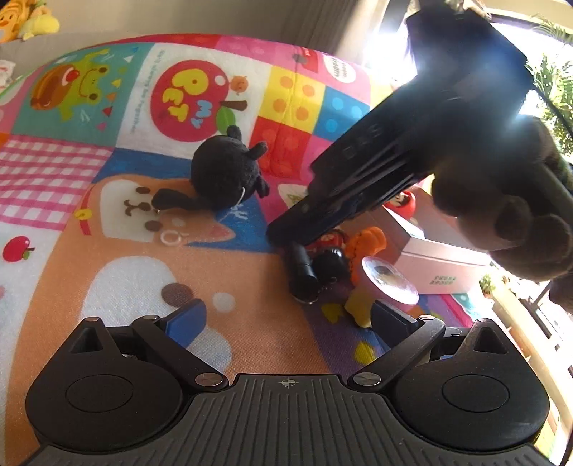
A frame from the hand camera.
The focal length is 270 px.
Depth reading at the pink-lidded cup at (389, 287)? Measure in millimetres.
179mm
Let me know the depth of the pink-and-white box at (441, 258). Measure in millimetres.
239mm
depth from camera for the orange toy at (365, 247)
Measure in millimetres.
229mm
Give the depth of the red doll at (405, 203) relative to the camera. Measure in millimetres.
355mm
Check: the colourful play mat at (107, 251) nearer than 120mm to camera? Reply YES or NO.
NO
Measured from the camera, is the point at (177, 319) farther than the black plush toy at (224, 176)? Reply YES or NO.
NO
